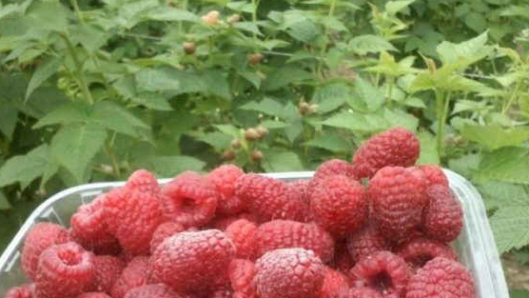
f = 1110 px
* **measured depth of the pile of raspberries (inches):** 13
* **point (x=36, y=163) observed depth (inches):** 20
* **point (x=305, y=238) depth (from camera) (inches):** 14
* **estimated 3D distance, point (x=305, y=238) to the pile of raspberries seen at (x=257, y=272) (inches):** 1
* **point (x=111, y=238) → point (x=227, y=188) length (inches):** 2
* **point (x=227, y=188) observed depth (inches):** 15
